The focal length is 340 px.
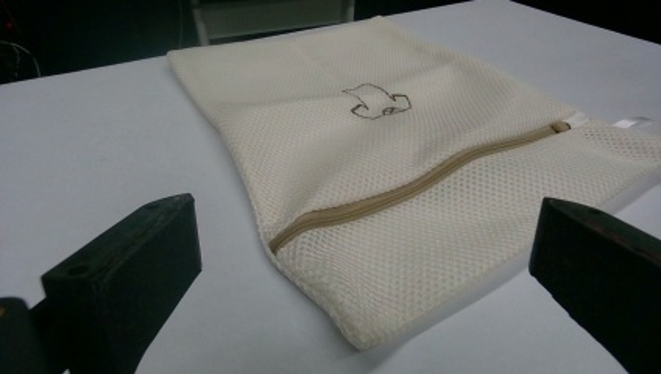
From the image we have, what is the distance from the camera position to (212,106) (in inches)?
12.03

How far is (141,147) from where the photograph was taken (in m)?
0.273

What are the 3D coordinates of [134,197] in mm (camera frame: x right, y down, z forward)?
(-134, 7, 232)

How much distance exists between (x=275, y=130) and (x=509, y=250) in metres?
0.187

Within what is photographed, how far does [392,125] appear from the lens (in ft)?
0.929

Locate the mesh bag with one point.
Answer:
[406,187]

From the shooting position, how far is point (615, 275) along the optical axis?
0.066 metres

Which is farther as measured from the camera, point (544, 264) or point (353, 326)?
point (353, 326)

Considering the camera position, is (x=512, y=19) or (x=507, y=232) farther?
(x=512, y=19)

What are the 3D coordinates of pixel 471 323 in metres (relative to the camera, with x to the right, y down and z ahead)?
(0.074, 0.071, 0.173)

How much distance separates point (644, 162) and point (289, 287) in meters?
0.279

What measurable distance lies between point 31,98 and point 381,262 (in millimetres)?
369

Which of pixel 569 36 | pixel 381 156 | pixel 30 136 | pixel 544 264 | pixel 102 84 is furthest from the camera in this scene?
pixel 569 36

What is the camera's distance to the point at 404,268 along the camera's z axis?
7.38 inches

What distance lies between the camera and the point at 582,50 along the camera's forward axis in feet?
1.459

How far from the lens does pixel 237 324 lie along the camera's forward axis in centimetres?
17.0

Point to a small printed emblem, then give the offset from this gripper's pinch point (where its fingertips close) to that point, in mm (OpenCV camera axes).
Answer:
(374,102), offset (32, -86, 204)

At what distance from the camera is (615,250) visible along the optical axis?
0.065 m

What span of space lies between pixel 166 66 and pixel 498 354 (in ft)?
1.332
